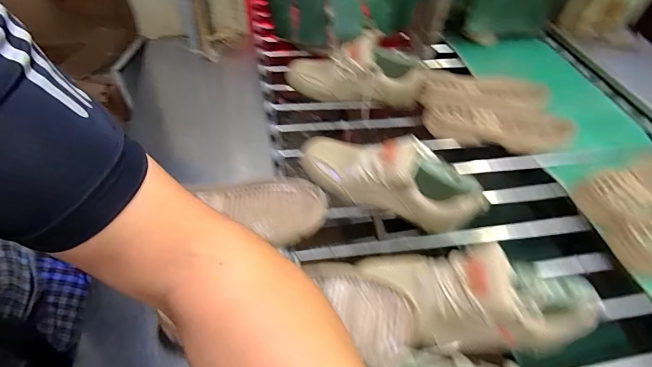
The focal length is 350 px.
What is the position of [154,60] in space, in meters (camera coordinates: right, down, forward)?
(-0.374, -0.270, 0.769)

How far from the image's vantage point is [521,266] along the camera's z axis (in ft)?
1.291

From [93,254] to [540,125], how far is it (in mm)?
767

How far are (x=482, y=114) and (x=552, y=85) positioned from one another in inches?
9.66

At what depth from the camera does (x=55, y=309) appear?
0.485m

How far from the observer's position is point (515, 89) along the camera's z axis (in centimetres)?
77.8

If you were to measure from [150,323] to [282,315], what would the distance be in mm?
506

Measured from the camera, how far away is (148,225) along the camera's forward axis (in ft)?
0.678

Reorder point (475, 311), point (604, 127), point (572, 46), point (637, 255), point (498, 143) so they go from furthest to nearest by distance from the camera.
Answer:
point (572, 46) → point (604, 127) → point (498, 143) → point (637, 255) → point (475, 311)

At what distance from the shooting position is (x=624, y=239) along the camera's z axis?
0.548m

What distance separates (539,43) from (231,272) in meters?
1.040

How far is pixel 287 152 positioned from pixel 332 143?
0.323 feet

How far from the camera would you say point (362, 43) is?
0.715 metres

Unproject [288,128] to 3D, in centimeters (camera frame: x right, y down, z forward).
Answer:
(-7.3, -10.7, 68.9)

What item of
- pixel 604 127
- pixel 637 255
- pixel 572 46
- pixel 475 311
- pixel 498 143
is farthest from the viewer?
pixel 572 46

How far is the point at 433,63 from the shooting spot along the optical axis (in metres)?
0.872

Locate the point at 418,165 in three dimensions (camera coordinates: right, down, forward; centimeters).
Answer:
(12.8, -2.6, 48.9)

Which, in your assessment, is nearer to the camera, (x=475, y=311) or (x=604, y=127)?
(x=475, y=311)

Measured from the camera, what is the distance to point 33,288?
0.439 metres

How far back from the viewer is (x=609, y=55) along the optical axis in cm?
89.4

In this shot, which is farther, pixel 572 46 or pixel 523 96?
pixel 572 46

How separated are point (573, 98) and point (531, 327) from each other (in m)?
0.632
